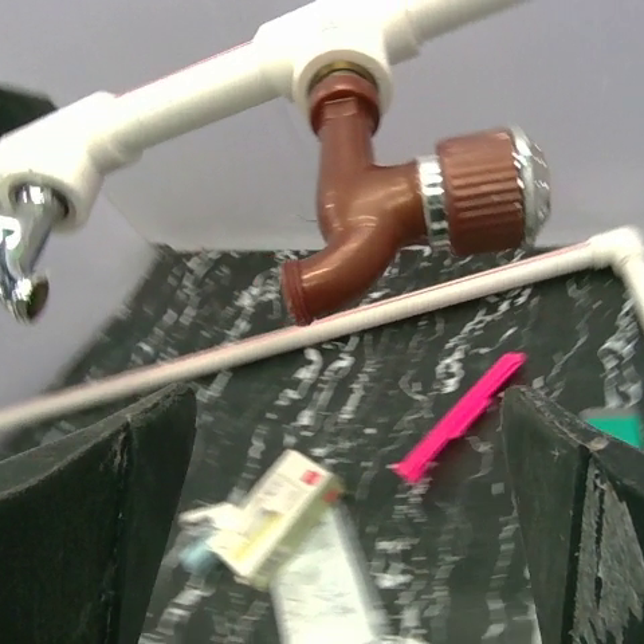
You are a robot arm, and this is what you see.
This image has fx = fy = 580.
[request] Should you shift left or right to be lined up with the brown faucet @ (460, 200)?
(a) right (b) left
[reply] (a) right
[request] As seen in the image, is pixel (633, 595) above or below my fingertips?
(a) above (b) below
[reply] (b) below
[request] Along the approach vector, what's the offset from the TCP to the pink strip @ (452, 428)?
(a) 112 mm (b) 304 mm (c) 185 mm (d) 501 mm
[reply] (c) 185 mm
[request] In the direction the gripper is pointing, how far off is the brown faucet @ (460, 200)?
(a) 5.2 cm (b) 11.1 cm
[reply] (a) 5.2 cm
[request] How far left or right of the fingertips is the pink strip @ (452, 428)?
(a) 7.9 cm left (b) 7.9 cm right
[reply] (b) 7.9 cm right
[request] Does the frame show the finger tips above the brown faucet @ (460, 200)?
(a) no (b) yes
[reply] (a) no
